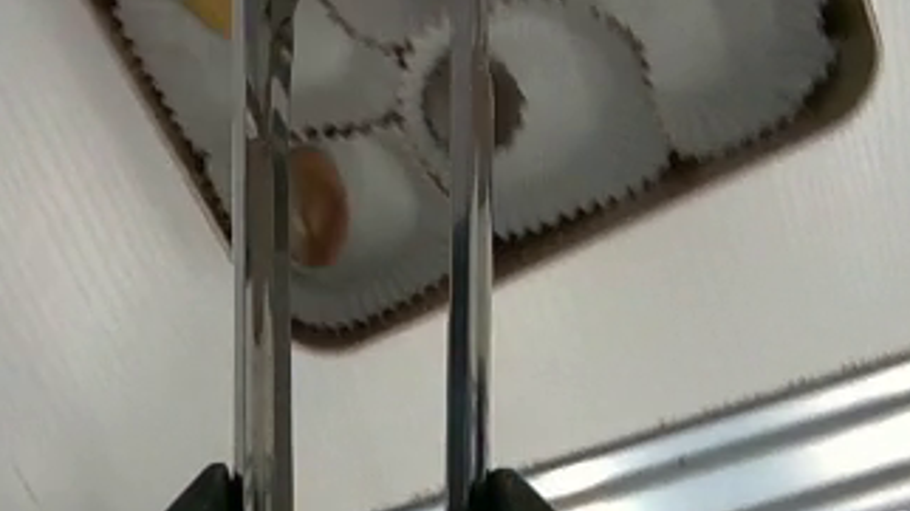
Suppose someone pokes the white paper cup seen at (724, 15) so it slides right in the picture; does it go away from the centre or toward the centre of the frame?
Away from the centre.
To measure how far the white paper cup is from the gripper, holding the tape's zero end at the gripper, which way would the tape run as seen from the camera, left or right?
Right.
